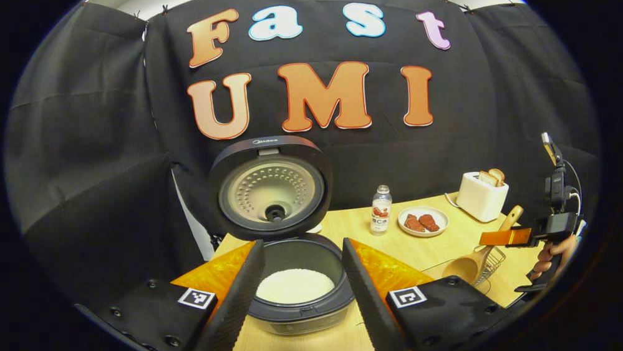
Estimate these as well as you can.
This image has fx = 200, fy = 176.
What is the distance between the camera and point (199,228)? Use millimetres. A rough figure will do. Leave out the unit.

1030

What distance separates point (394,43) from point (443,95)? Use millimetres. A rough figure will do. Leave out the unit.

343

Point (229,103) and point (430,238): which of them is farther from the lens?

point (229,103)

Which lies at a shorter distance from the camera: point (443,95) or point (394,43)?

point (394,43)

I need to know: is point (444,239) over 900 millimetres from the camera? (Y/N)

N

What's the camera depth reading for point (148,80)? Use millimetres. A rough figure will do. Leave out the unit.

623

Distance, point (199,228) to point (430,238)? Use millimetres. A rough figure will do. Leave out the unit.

1178

